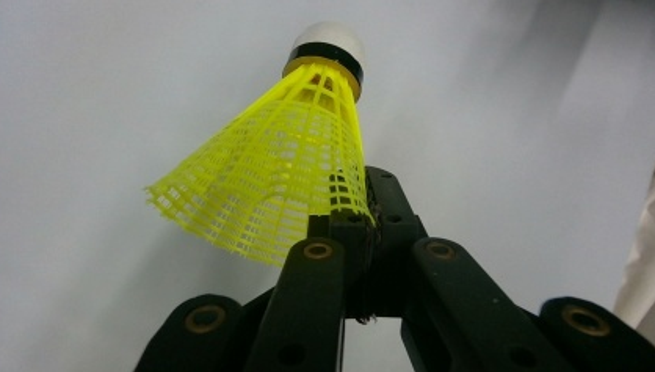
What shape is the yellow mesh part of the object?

It is shaped like a cone that flares out at its open end.

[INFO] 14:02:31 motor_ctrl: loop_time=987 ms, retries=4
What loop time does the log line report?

The log line reports a loop time of 987 ms.

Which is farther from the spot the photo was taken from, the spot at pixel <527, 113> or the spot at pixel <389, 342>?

the spot at pixel <527, 113>

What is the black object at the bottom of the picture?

A robotic gripper

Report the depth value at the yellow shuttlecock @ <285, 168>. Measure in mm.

approx. 91 mm

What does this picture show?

A black robotic gripper is holding a yellow badminton shuttlecock by the edge of its skirt in front of a plain greyish-white surface.

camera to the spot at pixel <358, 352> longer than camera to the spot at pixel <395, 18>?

no

